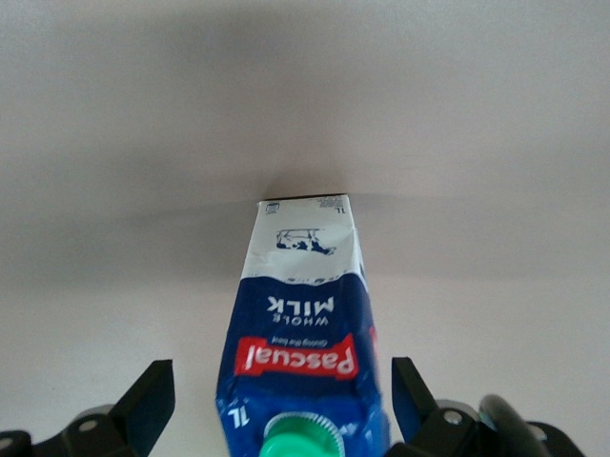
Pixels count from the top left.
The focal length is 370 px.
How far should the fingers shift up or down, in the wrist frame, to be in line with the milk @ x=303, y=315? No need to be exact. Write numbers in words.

Up by eleven millimetres

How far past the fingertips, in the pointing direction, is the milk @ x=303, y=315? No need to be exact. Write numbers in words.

Thirty-three millimetres

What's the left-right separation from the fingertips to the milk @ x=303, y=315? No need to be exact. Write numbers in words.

Right by nine millimetres

